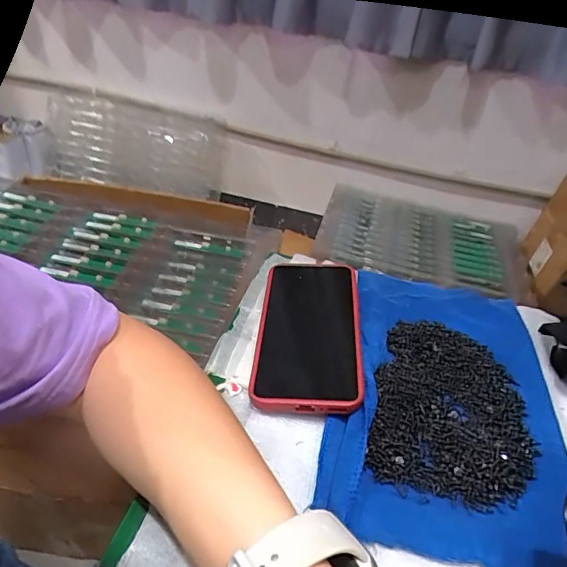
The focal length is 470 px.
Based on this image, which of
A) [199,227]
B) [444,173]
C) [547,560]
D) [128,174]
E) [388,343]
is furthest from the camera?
[128,174]

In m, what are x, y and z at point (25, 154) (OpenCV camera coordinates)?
(-0.965, -0.483, 1.765)

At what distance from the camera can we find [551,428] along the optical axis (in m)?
0.328

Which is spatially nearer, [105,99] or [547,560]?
[547,560]

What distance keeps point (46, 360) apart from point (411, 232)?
54.87 inches

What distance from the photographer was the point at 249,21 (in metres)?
1.376

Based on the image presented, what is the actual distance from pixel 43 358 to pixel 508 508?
28.8 cm

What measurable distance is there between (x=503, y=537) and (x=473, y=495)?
1.01 inches

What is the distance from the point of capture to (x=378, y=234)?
1502 mm

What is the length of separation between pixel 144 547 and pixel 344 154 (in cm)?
143.9

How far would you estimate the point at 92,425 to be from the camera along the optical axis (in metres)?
0.284

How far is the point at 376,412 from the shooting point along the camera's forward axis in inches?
12.57

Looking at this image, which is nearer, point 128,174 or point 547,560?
point 547,560

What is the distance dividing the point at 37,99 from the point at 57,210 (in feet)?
3.475

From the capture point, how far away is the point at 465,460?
298 mm

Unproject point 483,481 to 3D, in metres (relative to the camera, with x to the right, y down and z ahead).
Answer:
(0.123, 0.122, 0.290)

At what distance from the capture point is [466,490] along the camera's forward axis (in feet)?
0.944

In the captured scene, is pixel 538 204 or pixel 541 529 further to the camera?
pixel 538 204

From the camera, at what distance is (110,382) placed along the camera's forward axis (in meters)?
0.281

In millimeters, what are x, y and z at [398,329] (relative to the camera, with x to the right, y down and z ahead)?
(94, 38, 385)

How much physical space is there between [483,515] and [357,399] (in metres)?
0.098

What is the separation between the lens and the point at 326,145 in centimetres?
154.5

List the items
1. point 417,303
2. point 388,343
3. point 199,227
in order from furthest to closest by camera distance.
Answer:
point 199,227 → point 417,303 → point 388,343
